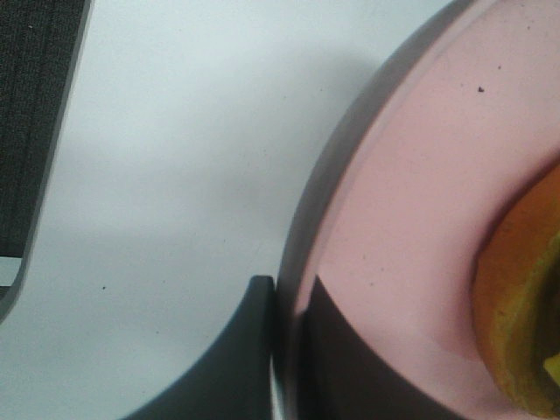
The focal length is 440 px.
Operator: Q: distance between the spot at pixel <129, 233> and the spot at pixel <233, 66> in centimeters? Just the number.
Robot: 9.8
Operator: How far away does the spot at pixel <358, 251> sit from the point where this was shot in centimeters? Just the number.
Robot: 11.4
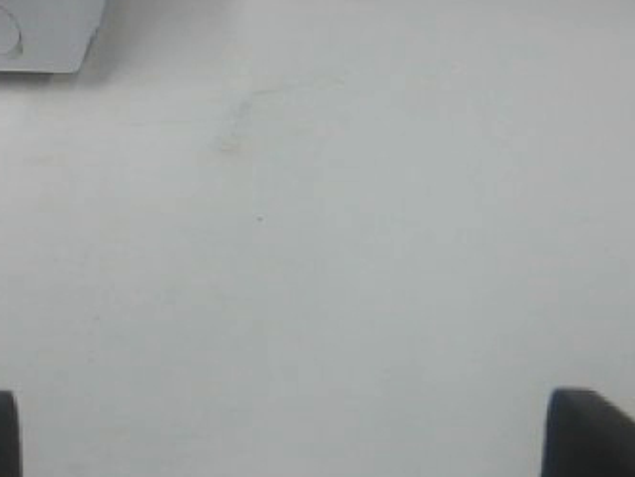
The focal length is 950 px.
Operator: Q: distance between the spot at pixel <109, 0> and the spot at pixel <431, 449> in centimeters? Just the number.
Robot: 35.2
Operator: How far away does the spot at pixel <109, 0> sit from the point where this was shot in centimeters? Just the number.
Robot: 59.2
